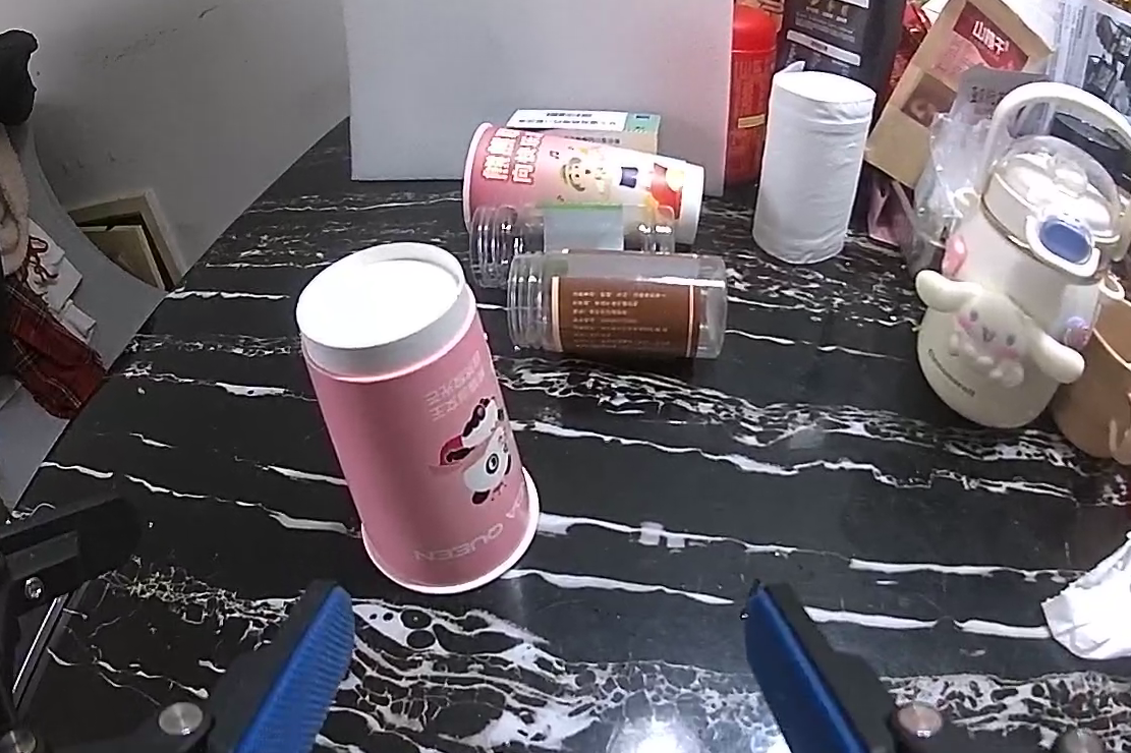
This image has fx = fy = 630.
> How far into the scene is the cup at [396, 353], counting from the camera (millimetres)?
The camera sees the cup at [396, 353] at a depth of 192 mm.
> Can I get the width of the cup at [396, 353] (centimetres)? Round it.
The real-world width of the cup at [396, 353] is close to 7 cm.
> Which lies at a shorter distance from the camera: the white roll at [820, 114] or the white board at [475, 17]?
Of the white roll at [820, 114] and the white board at [475, 17], nearest the camera position is the white roll.
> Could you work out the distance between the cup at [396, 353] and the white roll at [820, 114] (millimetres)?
Between the cup at [396, 353] and the white roll at [820, 114], the distance is 328 mm.
